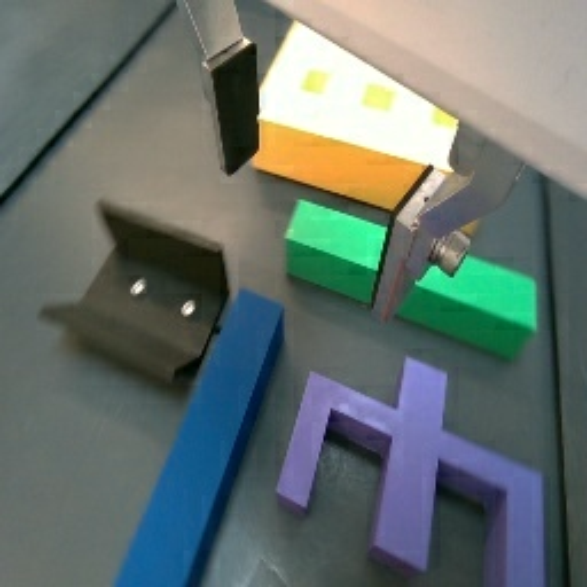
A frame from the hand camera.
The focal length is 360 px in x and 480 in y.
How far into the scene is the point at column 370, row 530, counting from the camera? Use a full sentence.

The point at column 370, row 530 is at a depth of 0.240 m.

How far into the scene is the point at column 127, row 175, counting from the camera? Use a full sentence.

The point at column 127, row 175 is at a depth of 0.392 m.

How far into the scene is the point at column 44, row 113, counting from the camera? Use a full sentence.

The point at column 44, row 113 is at a depth of 0.434 m.

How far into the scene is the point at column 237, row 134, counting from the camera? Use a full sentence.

The point at column 237, row 134 is at a depth of 0.148 m.

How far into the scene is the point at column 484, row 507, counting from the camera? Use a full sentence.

The point at column 484, row 507 is at a depth of 0.244 m.

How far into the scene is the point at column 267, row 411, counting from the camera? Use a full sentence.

The point at column 267, row 411 is at a depth of 0.276 m.

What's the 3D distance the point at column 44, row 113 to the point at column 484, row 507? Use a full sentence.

The straight-line distance between the point at column 44, row 113 and the point at column 484, row 507 is 0.548 m.

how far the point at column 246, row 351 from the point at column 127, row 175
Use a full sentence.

Measured in 3D, the distance from the point at column 246, row 351 to the point at column 127, row 175 is 0.237 m.

